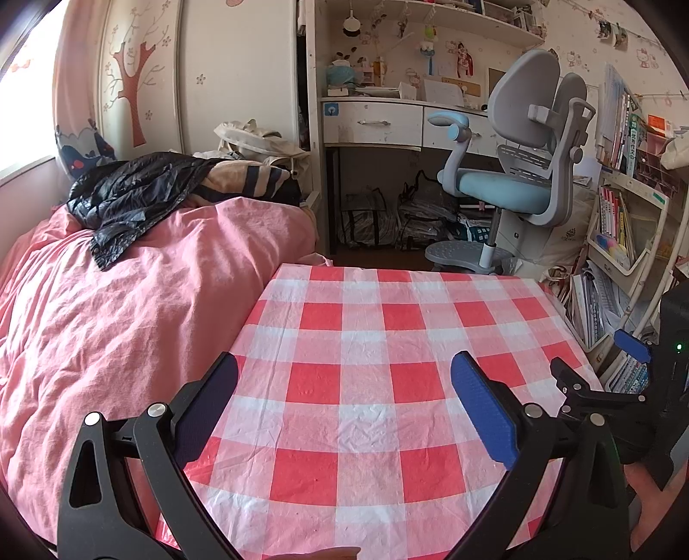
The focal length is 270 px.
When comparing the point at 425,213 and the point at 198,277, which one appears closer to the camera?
the point at 198,277

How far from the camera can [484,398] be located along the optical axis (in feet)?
0.26

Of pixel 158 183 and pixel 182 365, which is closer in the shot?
pixel 182 365

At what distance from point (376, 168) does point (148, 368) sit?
154.8cm

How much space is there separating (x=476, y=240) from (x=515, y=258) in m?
0.47

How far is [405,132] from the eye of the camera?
3.062 ft

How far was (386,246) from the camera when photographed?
56.40 inches

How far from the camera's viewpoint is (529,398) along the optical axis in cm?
22.6

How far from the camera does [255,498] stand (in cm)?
15.6

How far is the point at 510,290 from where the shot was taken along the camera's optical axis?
39.3 cm

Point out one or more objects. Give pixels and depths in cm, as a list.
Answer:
- red-and-white checked plastic tablecloth (388, 345): 31.5 cm

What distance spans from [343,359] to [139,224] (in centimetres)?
49.7

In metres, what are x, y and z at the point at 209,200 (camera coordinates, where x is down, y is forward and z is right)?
(-0.193, 0.570, -0.324)

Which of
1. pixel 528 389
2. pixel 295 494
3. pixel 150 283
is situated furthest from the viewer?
pixel 150 283

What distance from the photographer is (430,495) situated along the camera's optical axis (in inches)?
6.28

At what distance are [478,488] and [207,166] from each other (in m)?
0.80

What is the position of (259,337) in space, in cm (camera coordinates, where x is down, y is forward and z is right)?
(7.3, 32.0, -10.5)

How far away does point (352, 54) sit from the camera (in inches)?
43.71
